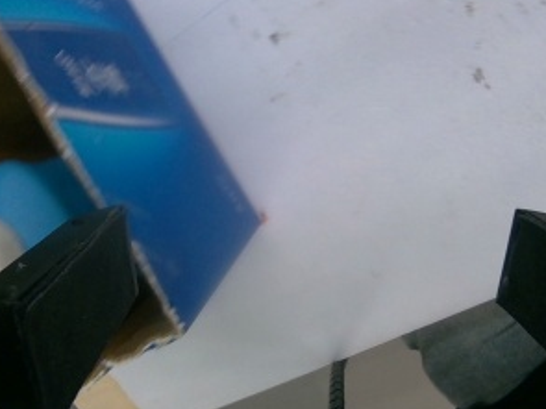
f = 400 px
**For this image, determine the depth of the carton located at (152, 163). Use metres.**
~0.214 m

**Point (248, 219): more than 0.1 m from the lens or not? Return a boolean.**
true

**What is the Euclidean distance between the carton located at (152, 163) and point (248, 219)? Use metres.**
~0.108 m

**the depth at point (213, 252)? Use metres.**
~0.229 m

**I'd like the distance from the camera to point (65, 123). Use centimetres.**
~16.2 cm

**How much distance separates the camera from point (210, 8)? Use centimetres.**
~29.1 cm

